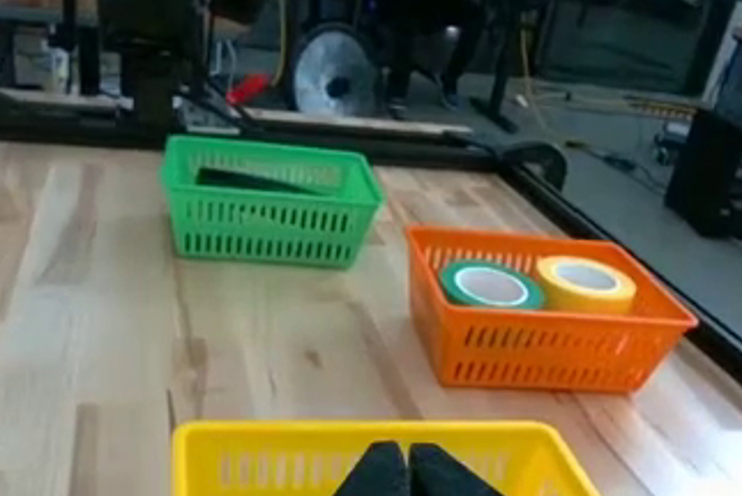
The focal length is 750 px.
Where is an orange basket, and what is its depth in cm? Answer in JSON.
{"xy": [496, 349], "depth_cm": 41.2}
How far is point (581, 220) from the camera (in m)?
0.669
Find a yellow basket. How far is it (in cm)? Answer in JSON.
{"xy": [259, 467], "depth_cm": 28.7}
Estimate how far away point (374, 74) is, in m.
3.520
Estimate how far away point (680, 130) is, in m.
4.676
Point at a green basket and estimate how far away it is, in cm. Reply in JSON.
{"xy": [250, 224], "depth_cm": 50.9}
